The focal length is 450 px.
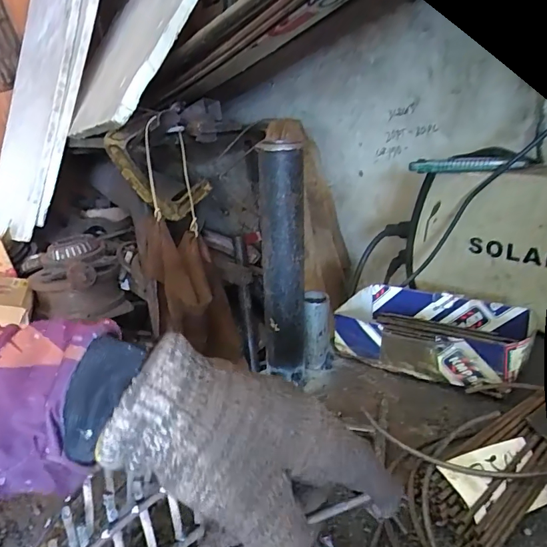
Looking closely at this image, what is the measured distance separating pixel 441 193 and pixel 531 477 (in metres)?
0.444

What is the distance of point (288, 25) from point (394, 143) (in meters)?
0.372

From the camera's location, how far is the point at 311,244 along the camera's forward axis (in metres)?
1.084

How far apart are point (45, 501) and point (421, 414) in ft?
1.296

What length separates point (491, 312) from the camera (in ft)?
2.022

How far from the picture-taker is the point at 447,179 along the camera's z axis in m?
0.691

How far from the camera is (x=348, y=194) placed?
117.9cm

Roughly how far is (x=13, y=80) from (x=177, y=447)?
6.605ft

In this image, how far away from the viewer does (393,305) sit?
2.294ft

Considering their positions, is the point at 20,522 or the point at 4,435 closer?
the point at 4,435

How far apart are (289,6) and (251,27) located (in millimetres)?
106

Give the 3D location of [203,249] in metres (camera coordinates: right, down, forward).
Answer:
(-0.167, -0.057, 1.072)

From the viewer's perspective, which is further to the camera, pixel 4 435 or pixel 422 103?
pixel 422 103

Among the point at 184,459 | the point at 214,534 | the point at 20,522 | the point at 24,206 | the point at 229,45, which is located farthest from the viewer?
the point at 24,206

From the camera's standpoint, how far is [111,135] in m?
0.958

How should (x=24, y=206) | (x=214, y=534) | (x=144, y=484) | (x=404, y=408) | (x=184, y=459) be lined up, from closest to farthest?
(x=184, y=459) → (x=214, y=534) → (x=144, y=484) → (x=404, y=408) → (x=24, y=206)

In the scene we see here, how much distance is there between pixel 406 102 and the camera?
40.69 inches

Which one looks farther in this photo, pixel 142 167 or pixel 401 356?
pixel 142 167

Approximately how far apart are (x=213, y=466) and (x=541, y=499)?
33.0 cm

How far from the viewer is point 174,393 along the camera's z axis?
0.206 m

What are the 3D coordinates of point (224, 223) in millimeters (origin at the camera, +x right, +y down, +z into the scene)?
(-176, -180, 1598)

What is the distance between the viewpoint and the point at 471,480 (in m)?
0.374

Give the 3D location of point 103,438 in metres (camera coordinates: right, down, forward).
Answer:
(-0.076, 0.074, 0.201)
